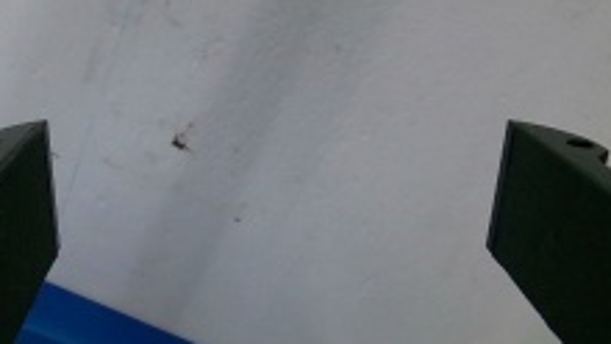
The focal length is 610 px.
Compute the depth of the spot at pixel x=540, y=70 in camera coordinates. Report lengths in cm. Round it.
Somewhere near 26 cm.

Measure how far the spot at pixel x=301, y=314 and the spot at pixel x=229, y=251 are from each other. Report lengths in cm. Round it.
Approximately 4 cm.

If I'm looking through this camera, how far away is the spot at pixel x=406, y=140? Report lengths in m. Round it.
The spot at pixel x=406, y=140 sits about 0.27 m away.

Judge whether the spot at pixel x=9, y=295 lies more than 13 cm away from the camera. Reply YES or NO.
NO.

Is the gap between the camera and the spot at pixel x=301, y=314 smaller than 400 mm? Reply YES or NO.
YES.

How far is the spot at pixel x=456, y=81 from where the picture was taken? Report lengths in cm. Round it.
26 cm or so.

